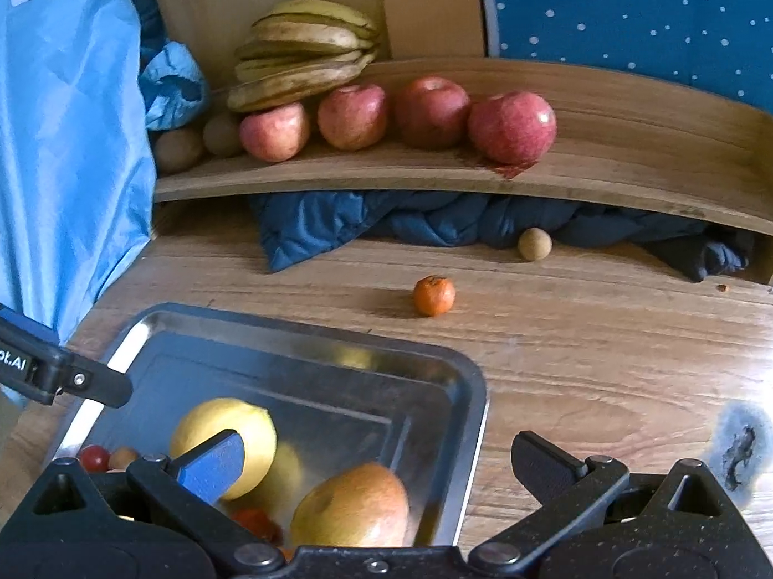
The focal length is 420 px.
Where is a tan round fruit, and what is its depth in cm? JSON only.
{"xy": [533, 243], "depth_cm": 30.7}
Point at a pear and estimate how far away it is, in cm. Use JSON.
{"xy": [356, 507], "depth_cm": 16.5}
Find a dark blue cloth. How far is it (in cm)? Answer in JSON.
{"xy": [373, 220], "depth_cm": 34.7}
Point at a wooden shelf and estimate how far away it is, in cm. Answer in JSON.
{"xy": [622, 175], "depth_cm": 27.4}
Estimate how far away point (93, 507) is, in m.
0.058
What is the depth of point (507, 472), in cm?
21.4
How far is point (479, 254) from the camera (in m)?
0.334
